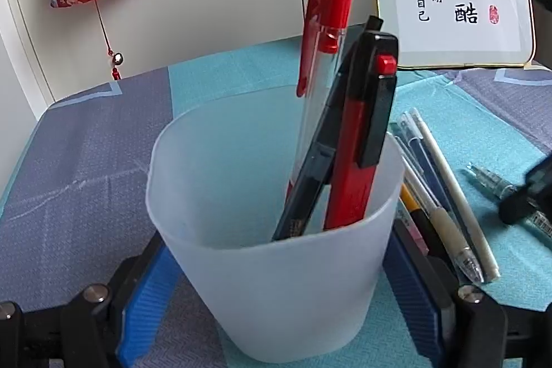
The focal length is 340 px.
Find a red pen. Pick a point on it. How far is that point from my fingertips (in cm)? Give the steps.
Where the fingertips would meet: pixel (286, 227), depth ~ 13.1 cm
Red pen: pixel (373, 68), depth ~ 8.4 cm
Ahead = object depth - fingertip depth = 8.4 - 13.1 = -4.7 cm
Right of the fingertips ~ 2.2 cm
Down from the fingertips ~ -5.2 cm
Distance = sqrt(ahead**2 + right**2 + down**2) = sqrt((-4.7)**2 + 2.2**2 + (-5.2)**2) = 7.3 cm
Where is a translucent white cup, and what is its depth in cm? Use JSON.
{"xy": [286, 300], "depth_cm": 8.5}
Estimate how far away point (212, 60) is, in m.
0.392
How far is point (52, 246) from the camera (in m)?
0.181
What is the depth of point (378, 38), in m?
0.083
